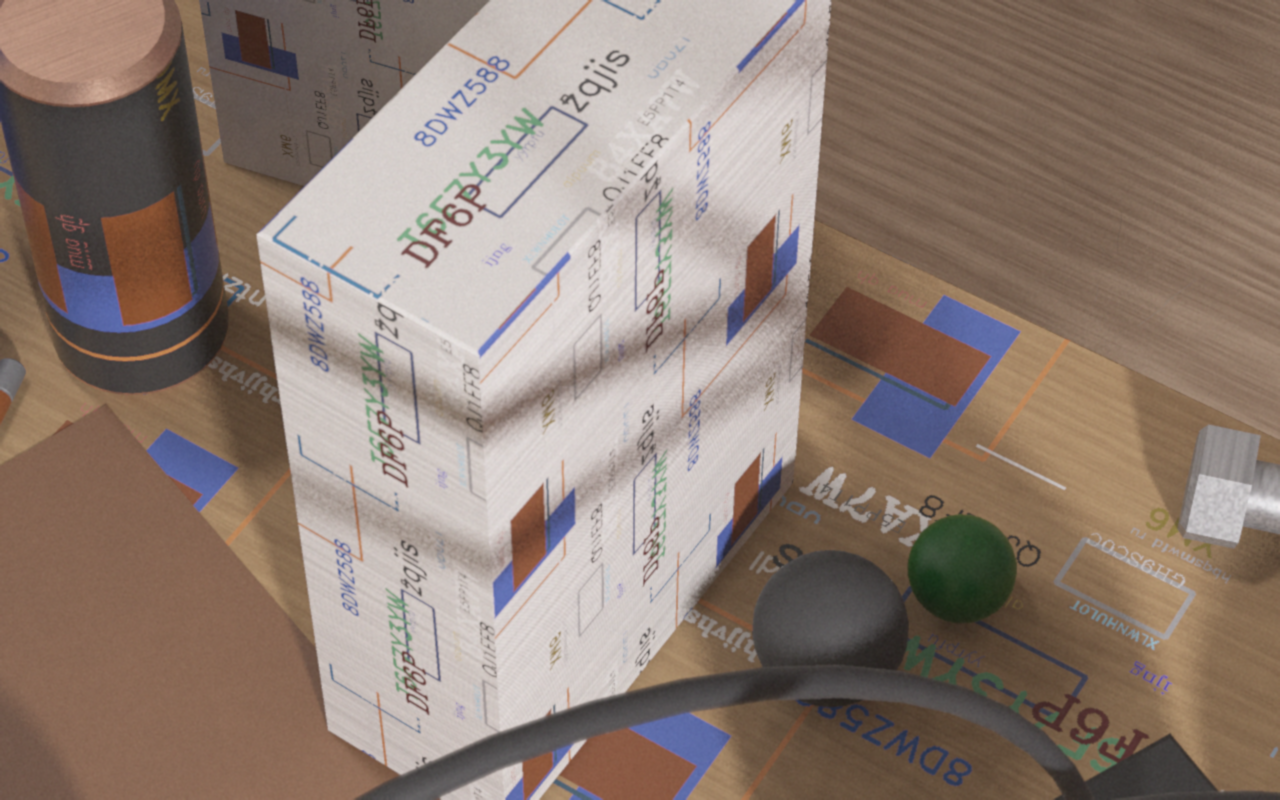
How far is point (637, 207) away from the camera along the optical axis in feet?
2.25

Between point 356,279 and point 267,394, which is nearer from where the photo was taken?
point 356,279

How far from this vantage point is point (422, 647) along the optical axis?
764mm

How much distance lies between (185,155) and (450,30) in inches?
3.43

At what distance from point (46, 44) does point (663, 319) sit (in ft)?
0.64

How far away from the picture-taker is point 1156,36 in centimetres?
200.1

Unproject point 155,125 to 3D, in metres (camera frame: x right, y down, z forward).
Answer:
(-0.131, -0.074, 0.821)

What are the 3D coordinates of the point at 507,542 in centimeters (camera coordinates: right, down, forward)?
(-3.1, 3.3, 71.4)

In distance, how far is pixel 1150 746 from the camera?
2.442ft

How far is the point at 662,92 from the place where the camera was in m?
0.69

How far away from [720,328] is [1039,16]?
1.28 metres

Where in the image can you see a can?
(113,188)

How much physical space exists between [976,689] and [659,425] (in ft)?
0.46

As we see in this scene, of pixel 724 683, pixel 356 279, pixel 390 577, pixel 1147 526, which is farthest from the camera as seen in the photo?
pixel 1147 526

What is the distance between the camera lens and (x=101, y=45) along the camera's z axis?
80.9 centimetres

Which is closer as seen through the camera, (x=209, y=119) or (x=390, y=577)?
(x=390, y=577)

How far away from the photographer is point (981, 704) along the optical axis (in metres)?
0.57

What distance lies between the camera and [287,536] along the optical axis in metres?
0.88
